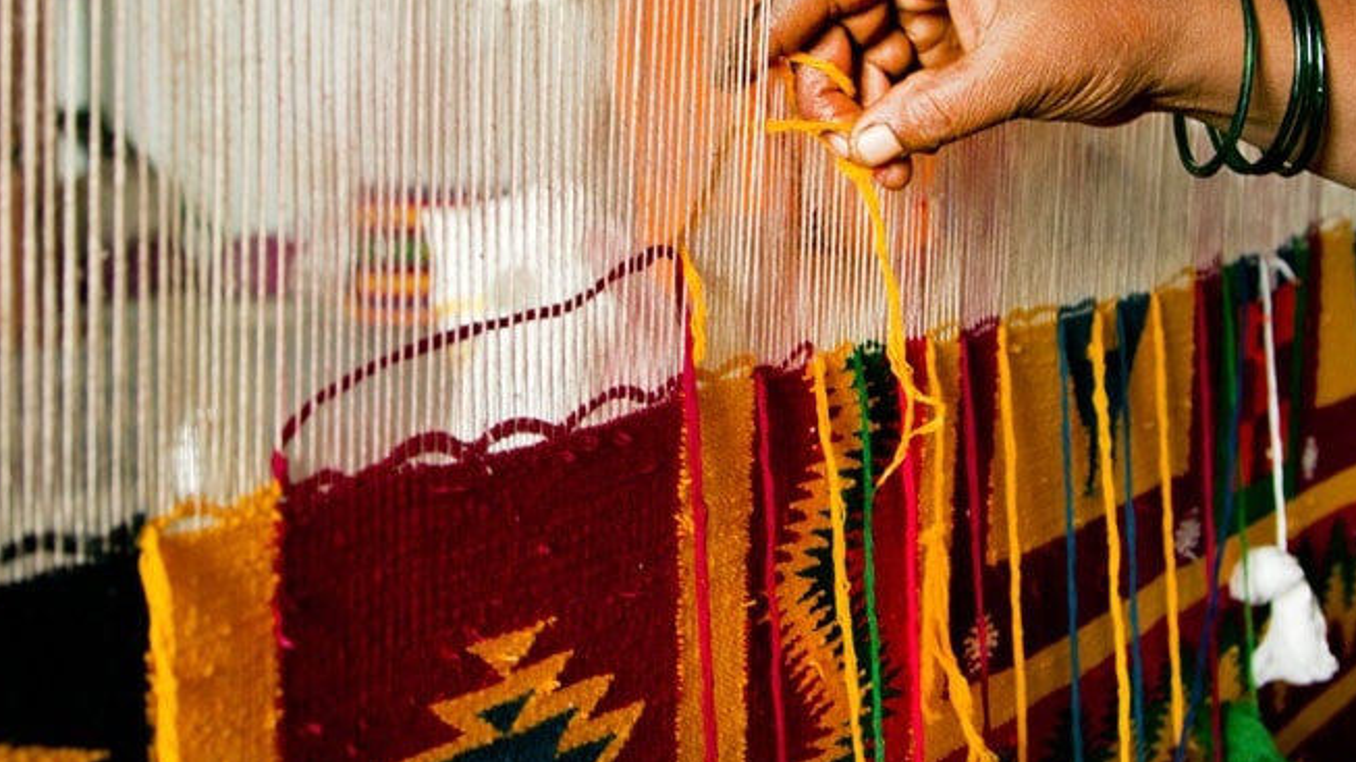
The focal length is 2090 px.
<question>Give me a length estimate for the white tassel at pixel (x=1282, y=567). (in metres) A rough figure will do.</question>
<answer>~0.17 metres</answer>
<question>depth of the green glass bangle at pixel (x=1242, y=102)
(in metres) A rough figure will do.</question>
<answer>~0.63 metres</answer>
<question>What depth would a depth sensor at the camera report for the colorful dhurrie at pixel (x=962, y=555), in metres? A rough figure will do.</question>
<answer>~0.72 metres</answer>
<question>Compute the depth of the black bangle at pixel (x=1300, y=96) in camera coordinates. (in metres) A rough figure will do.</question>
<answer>~0.63 metres</answer>
